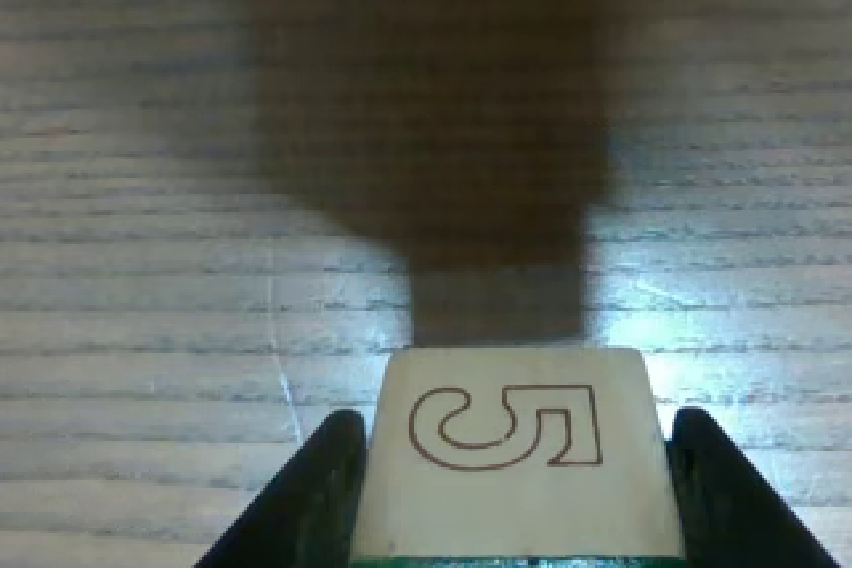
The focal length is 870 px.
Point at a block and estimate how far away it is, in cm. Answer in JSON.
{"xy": [521, 529], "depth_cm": 7.4}
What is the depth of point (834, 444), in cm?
13.3
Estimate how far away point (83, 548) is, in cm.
13.5
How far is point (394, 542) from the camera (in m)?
0.074
